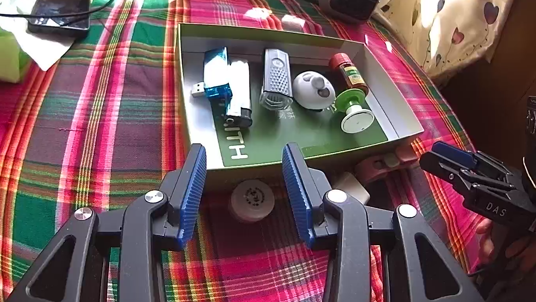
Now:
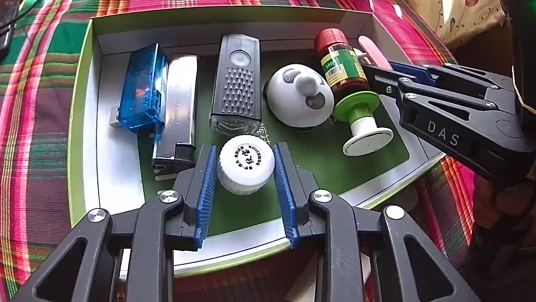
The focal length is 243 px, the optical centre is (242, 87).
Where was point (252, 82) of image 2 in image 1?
[286, 77]
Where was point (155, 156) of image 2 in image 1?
[228, 113]
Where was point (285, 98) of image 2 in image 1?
[304, 89]
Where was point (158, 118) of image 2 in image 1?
[229, 92]
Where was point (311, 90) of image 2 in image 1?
[321, 85]
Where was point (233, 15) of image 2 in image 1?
[272, 36]
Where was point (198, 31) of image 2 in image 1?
[248, 44]
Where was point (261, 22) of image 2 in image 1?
[288, 43]
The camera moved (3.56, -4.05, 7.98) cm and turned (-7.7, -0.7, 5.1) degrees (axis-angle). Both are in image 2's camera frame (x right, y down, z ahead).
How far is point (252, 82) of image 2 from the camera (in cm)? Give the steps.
Match in image 1: (286, 77)
Lens distortion: small
With the camera's turn undone = (286, 77) rotated by (7.7, 0.7, -5.1) degrees = (287, 40)
Shift in y = 40 - 82 = -42 px
Pixels from centre = 40 - 87 = -47 px
Depth = (focal length × move down - pixels from centre × move ahead) / shift = (243 × (-4.05) - (-47) × 7.98) / (-42) = (-984.15 - (-375.06)) / (-42) = -609.09 / (-42) = 14.5 cm
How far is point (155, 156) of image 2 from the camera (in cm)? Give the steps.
Match in image 1: (228, 113)
Lens distortion: too large to triangulate
Depth by eye ≈ 11.4 cm
